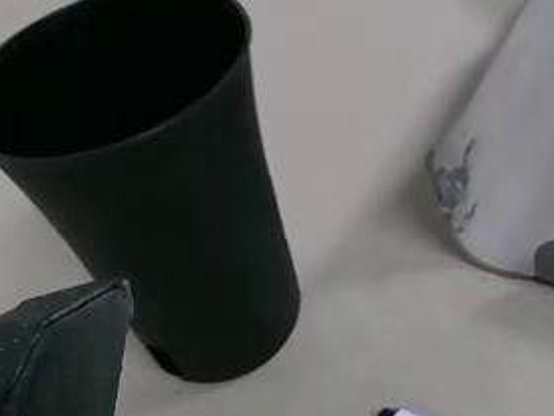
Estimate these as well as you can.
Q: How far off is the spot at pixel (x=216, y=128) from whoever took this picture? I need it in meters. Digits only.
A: 0.194
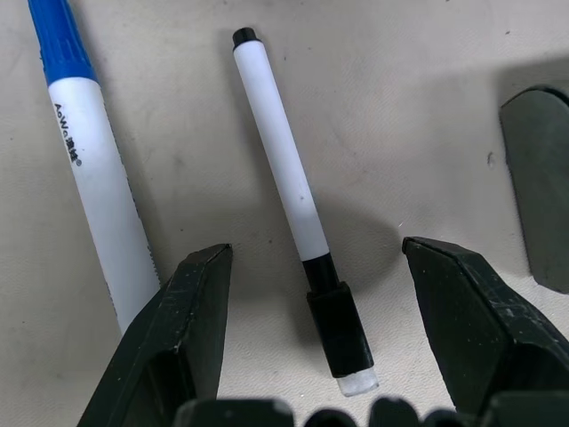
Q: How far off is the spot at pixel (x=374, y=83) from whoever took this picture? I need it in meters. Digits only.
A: 0.113
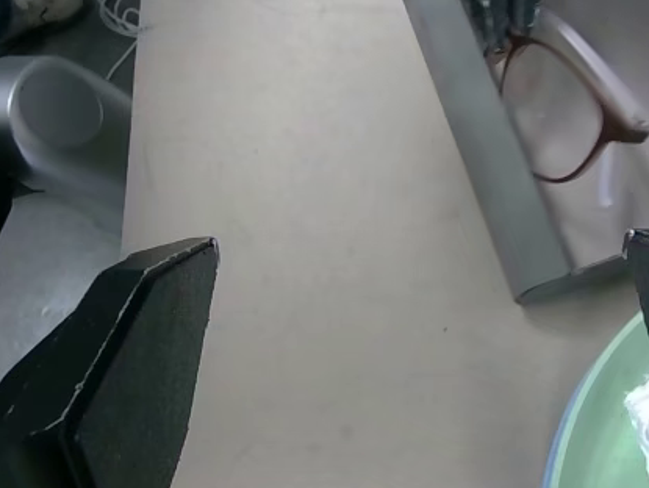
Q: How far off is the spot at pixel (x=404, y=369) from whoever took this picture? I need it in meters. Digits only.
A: 0.216
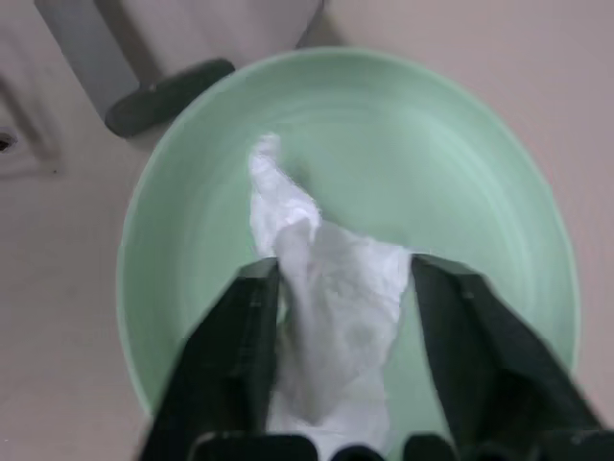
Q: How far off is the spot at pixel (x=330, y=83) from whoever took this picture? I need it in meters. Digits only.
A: 0.167
